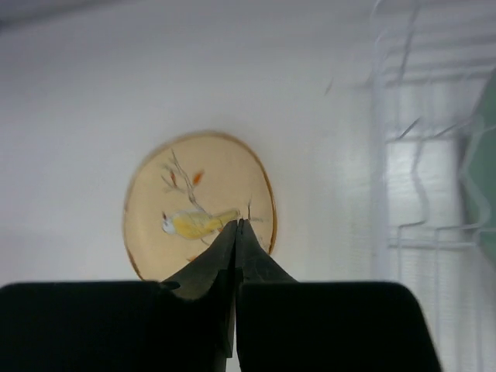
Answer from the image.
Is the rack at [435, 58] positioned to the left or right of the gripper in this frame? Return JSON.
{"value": "right"}
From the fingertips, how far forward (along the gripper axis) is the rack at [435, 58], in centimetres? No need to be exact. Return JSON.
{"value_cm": 24}
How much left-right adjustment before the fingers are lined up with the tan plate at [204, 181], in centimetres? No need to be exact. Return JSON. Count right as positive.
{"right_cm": -5}
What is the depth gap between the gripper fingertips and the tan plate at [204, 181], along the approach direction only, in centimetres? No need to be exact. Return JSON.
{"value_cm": 17}
